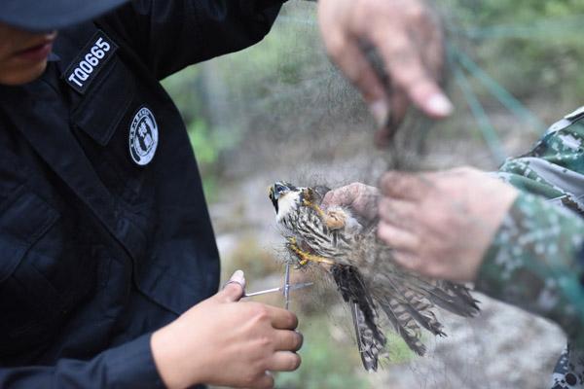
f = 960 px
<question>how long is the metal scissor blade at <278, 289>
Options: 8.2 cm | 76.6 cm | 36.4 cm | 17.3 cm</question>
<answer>8.2 cm</answer>
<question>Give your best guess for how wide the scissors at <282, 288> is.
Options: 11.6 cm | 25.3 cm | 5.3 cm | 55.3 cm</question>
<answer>5.3 cm</answer>
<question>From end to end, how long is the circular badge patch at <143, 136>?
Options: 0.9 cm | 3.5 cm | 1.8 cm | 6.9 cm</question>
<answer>6.9 cm</answer>
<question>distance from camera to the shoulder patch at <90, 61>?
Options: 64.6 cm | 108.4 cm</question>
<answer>108.4 cm</answer>
